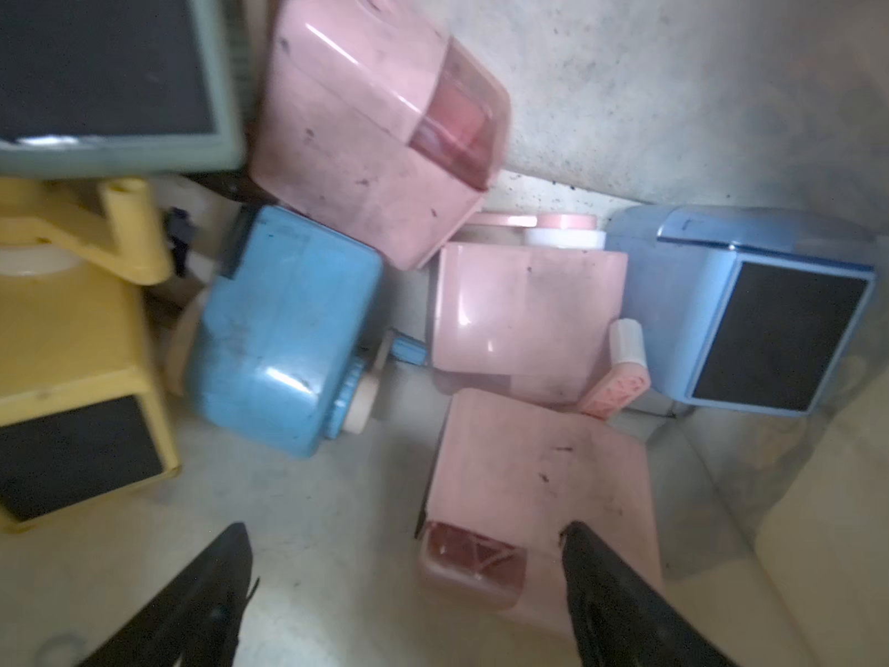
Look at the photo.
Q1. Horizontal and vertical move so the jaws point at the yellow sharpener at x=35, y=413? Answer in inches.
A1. Before approaching the yellow sharpener at x=35, y=413, the arm must first move 3.5 inches to the left and 1.2 inches up.

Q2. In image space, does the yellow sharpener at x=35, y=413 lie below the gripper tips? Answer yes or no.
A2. No.

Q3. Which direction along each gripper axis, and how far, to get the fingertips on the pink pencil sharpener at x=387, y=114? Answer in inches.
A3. The TCP reaches the pink pencil sharpener at x=387, y=114 after a tool-frame translation of 0.2 inches to the left, 3.6 inches up and 2.4 inches forward.

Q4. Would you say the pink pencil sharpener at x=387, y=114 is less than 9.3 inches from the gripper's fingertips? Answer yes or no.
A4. yes

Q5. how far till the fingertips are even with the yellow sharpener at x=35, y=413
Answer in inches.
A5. The axial distance from the jaws to the yellow sharpener at x=35, y=413 is 0.3 inches.

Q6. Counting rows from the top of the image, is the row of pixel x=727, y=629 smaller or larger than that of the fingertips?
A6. The row number is larger for pixel x=727, y=629.

